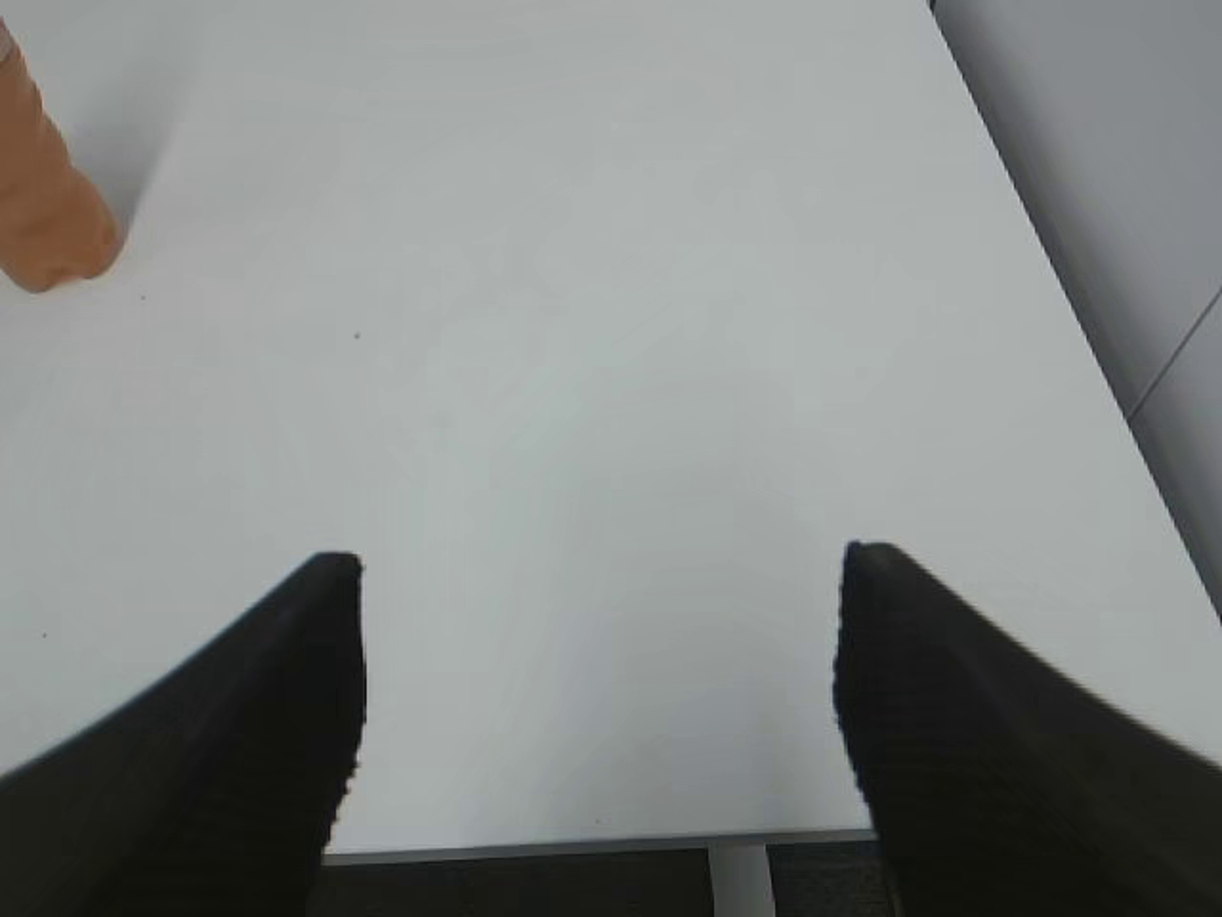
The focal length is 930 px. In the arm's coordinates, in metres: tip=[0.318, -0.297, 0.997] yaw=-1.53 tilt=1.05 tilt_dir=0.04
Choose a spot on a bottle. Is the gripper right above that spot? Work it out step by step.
Bottle: at (58, 224)
Where the gripper would land: (597, 915)
Error right in the image ≈ -0.248 m
Error up in the image ≈ 0.288 m
Image right, in the arm's axes = (cos(yaw), sin(yaw)) = (cos(-1.53), sin(-1.53)) = (0.041, -0.999)
Image up, in the arm's axes = (-sin(yaw), cos(yaw)) = (0.999, 0.041)
Move = error right * image right + error up * image up = -0.248 * (0.041, -0.999) + 0.288 * (0.999, 0.041) = (0.278, 0.260) m
New position = tip + move = (0.318, -0.297) + (0.278, 0.260) = (0.596, -0.037) m
Distance to move = sqrt(0.278^2 + 0.260^2) = 0.381 m
Lined up (within 0.02 m)? 0.381 >= 0.02, so no
